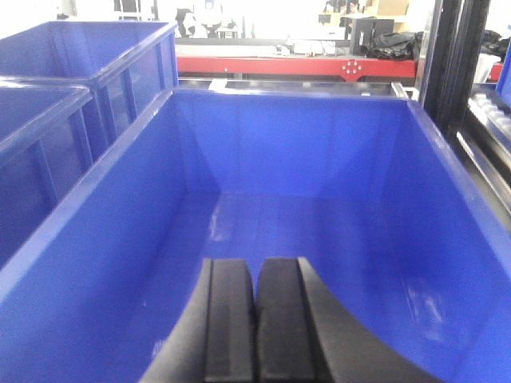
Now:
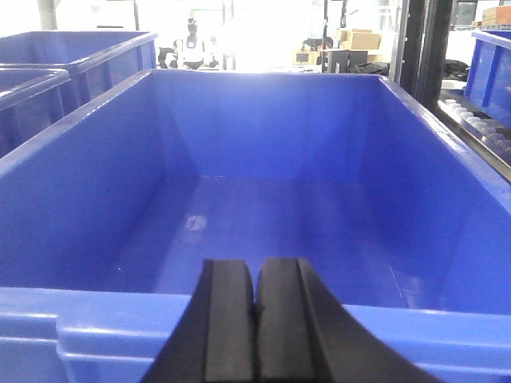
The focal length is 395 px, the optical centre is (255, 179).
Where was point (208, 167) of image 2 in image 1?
[229, 184]
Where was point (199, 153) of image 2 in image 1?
[220, 170]
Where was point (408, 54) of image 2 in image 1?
[439, 52]
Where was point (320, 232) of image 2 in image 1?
[340, 265]
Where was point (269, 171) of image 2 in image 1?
[290, 188]
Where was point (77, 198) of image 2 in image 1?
[104, 252]
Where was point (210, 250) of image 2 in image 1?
hidden
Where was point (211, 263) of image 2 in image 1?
on the gripper
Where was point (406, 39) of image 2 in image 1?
[437, 34]
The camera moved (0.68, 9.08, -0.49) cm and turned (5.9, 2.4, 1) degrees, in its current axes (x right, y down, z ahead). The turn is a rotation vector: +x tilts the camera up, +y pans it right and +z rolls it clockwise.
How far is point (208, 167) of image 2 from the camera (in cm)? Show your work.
Match in image 1: (229, 184)
Lens distortion: small
With the camera's turn undone = (229, 184) rotated by (-5.9, -2.4, -1) degrees = (213, 226)
Parallax in y = 226 - 167 = 59 px
Pixels from centre = 226 - 179 = 47 px
Depth = (focal length · move down - pixels from centre · move ahead) / parallax = (395 · 9.08 - 47 · (-0.49)) / 59 = (3586.6 - (-23.03)) / 59 = 3609.63 / 59 = 61.2 cm
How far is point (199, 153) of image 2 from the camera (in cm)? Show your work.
Match in image 1: (220, 170)
Lens distortion: small
With the camera's turn undone = (220, 170) rotated by (-5.9, -2.4, -1) degrees = (203, 212)
Parallax in y = 212 - 153 = 59 px
Pixels from centre = 212 - 179 = 33 px
Depth = (focal length · move down - pixels from centre · move ahead) / parallax = (395 · 9.08 - 33 · (-0.49)) / 59 = (3586.6 - (-16.17)) / 59 = 3602.77 / 59 = 61.1 cm
